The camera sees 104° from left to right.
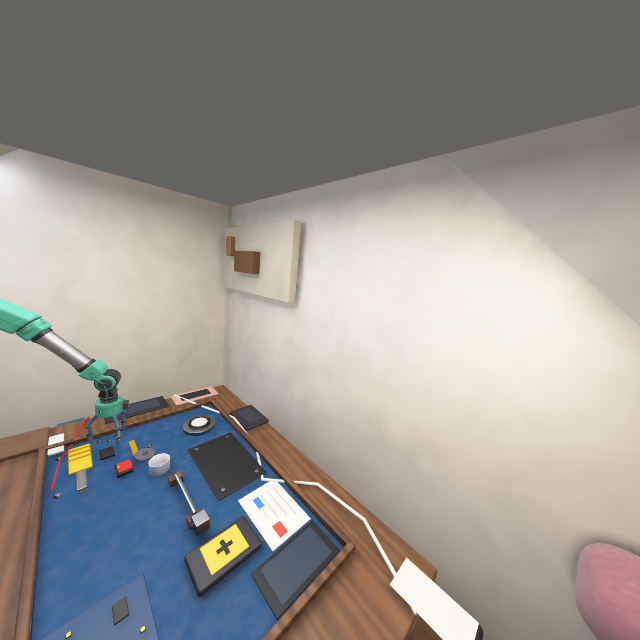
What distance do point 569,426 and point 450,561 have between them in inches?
38.78

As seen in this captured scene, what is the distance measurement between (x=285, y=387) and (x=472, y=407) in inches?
59.90

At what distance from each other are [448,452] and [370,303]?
36.13 inches

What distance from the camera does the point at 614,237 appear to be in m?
0.86

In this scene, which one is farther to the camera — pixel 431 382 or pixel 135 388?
pixel 135 388

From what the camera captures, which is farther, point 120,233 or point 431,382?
point 120,233

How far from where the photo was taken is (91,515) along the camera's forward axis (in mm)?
1018

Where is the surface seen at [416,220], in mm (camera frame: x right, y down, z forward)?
(523, -539, 1342)

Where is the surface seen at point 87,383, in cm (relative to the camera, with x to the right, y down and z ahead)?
(-207.1, 56.6, 220.8)

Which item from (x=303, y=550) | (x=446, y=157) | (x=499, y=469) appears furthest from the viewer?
(x=446, y=157)

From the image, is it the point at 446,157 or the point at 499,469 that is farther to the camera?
the point at 446,157

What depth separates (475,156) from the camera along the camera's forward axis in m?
1.14

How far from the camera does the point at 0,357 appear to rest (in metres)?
1.83

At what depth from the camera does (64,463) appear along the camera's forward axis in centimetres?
125.1

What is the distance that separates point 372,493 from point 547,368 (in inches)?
51.15

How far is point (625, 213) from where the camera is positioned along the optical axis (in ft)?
2.77

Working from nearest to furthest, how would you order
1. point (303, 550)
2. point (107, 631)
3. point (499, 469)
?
point (107, 631), point (303, 550), point (499, 469)

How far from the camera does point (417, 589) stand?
87.5cm

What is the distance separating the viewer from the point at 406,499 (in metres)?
1.49

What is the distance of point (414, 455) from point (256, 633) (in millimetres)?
1024

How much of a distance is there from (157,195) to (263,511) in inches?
104.15

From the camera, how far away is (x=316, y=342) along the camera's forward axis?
1.95 m

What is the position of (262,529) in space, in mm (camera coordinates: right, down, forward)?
(-238, 868, 1027)
